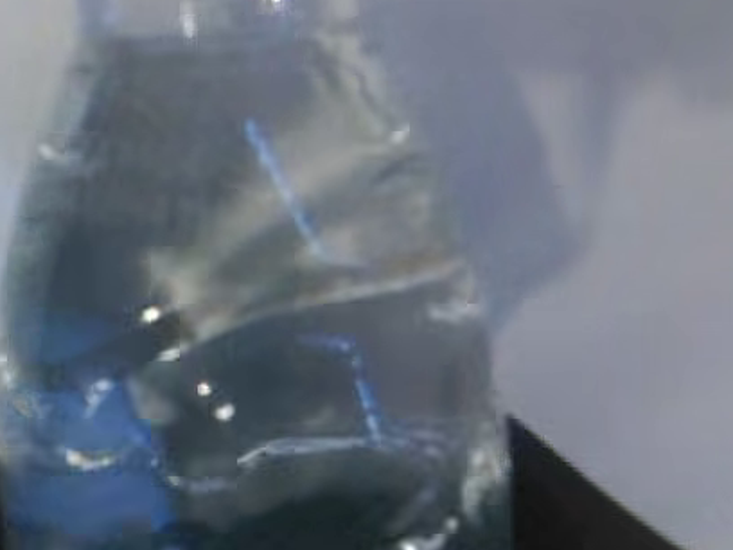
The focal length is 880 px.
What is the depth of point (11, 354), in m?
0.124
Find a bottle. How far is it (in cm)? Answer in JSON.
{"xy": [207, 150], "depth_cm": 12.0}
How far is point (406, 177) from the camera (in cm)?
12.5
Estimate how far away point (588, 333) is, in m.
0.137
